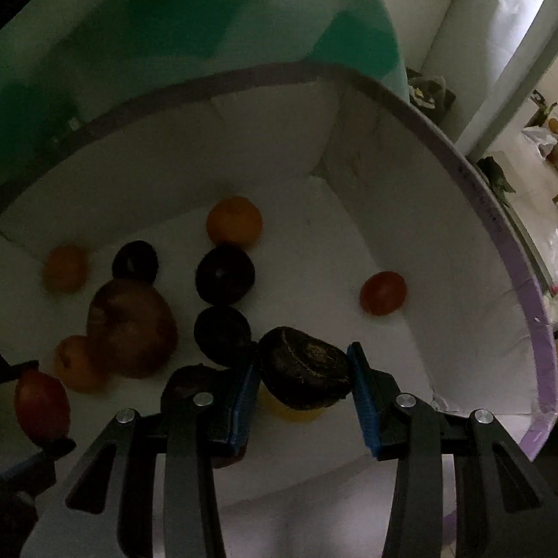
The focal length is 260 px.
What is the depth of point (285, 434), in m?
0.165
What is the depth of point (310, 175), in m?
0.236
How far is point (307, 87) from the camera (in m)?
0.145
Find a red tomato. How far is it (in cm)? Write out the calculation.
Pixel: (383, 293)
Edge pixels: (383, 271), (383, 315)
Apparent size = 315 - 271 = 44 px
Real size ≈ 3.2 cm
Distance = focal length * real size / apparent size = 260 * 3.2 / 44 = 18.9 cm
